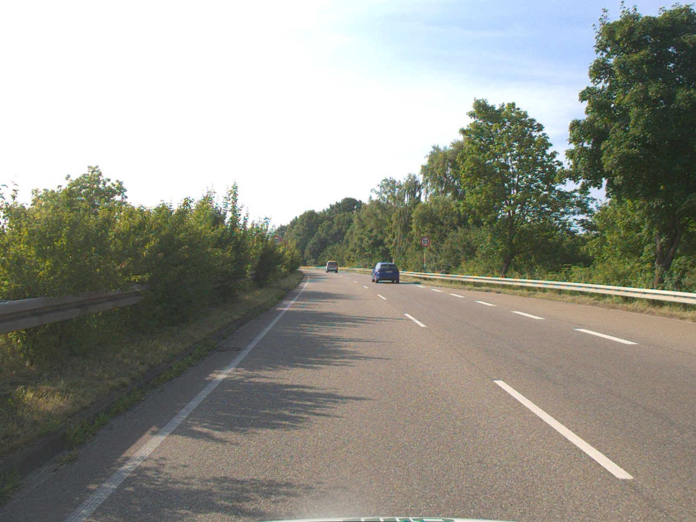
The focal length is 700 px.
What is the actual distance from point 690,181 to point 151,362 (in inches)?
876

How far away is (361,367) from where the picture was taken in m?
10.3

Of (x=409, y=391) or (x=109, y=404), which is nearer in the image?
(x=109, y=404)

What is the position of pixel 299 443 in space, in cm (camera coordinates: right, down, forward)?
(-42, 148, 600)

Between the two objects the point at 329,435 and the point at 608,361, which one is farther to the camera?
the point at 608,361

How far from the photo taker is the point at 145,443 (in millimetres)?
6033

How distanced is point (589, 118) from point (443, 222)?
3277 cm

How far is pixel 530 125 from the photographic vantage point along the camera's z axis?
131ft

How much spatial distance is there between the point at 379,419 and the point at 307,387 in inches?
71.9

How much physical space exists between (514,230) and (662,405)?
3282 centimetres

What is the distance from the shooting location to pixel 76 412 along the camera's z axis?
248 inches

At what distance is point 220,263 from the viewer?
1568 cm

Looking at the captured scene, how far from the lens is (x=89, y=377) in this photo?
787cm

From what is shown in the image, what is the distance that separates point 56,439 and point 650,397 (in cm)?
644

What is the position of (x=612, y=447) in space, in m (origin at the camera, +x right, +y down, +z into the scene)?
(2.23, 1.50, 5.90)

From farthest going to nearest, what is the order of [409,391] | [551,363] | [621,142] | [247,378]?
[621,142] → [551,363] → [247,378] → [409,391]

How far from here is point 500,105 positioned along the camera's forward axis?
137 ft

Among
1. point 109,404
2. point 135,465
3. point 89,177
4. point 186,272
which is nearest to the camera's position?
point 135,465

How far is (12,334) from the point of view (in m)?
7.04

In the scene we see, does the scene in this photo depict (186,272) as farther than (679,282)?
No

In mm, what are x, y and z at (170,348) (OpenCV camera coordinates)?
(-2688, 1264, 10690)

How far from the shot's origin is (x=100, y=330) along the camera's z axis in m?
9.06

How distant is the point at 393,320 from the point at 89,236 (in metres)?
11.1
